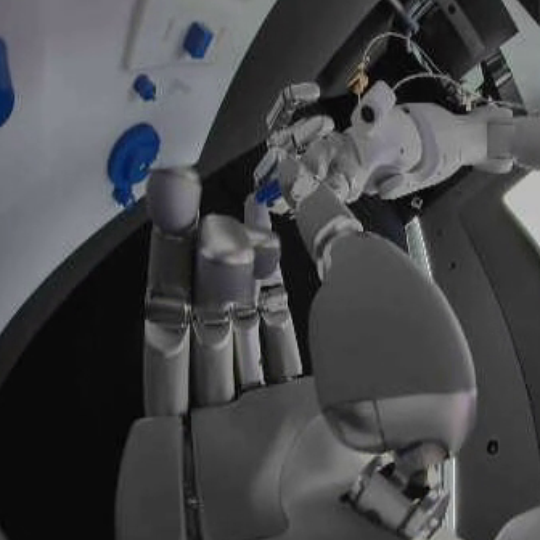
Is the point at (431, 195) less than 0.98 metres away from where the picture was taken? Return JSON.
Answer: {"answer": false}
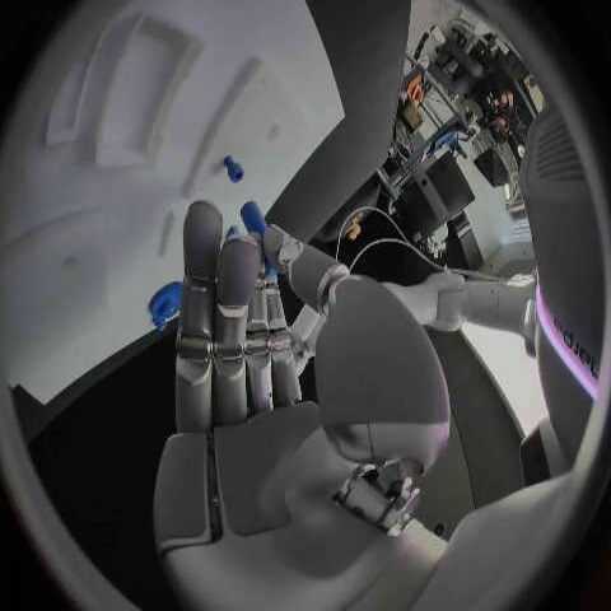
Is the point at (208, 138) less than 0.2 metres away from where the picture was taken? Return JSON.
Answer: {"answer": true}
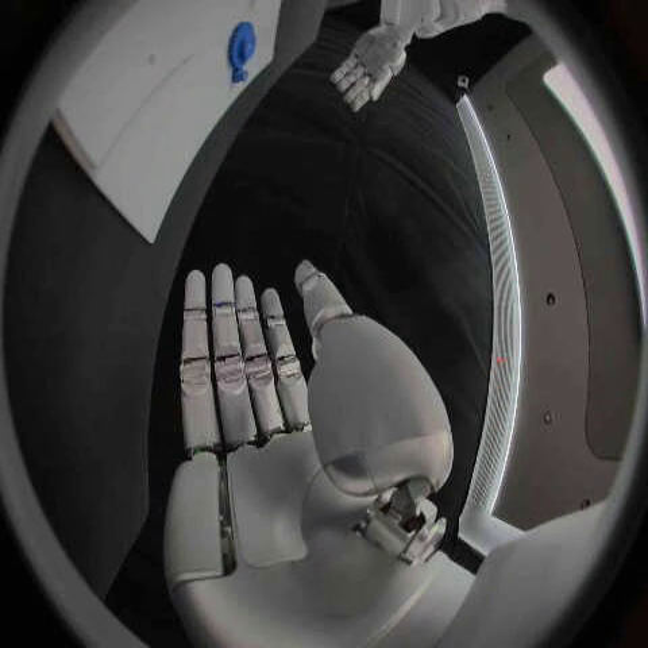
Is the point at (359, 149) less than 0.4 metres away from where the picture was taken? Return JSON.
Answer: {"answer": false}
